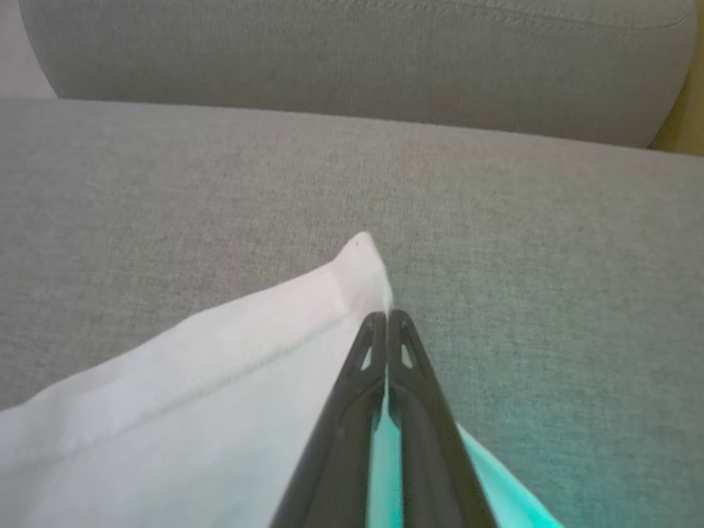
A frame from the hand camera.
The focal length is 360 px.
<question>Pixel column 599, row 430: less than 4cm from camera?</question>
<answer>no</answer>
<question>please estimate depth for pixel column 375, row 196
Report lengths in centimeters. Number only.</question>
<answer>13.7</answer>
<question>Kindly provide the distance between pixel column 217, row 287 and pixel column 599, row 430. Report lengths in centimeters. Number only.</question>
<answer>12.2</answer>
